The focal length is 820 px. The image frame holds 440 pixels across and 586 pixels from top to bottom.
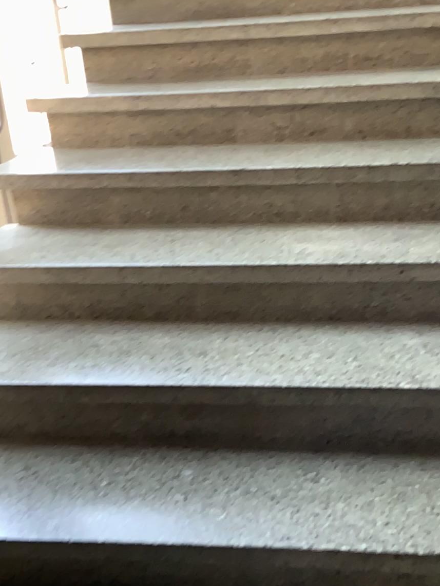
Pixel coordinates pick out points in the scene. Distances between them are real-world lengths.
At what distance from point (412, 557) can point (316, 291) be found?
630mm

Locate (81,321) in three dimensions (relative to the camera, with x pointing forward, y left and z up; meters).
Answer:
(1.86, 0.31, -0.07)

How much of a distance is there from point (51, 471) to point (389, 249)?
0.85m

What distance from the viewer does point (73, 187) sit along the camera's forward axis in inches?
84.4

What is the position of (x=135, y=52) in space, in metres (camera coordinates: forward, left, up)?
(2.50, 0.25, 0.73)

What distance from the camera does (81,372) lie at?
5.56 feet

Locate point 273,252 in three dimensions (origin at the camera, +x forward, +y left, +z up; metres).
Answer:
(1.83, -0.12, 0.09)

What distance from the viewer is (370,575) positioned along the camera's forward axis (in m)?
1.37

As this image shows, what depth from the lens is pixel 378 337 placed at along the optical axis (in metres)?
1.61

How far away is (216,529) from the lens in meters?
1.43

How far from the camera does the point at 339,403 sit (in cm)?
161

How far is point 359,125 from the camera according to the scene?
2.08m

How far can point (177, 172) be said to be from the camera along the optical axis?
212cm

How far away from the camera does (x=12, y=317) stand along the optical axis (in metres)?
1.90

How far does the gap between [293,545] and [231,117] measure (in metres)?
1.19
